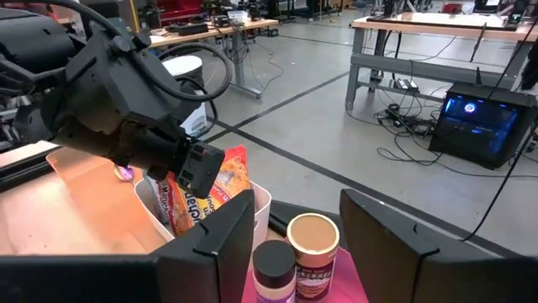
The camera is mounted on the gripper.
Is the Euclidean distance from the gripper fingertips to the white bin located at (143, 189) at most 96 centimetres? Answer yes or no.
Yes.
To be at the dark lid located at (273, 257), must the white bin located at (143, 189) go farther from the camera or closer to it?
closer
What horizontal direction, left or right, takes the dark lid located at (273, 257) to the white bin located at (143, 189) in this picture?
left
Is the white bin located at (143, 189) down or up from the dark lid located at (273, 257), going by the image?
up
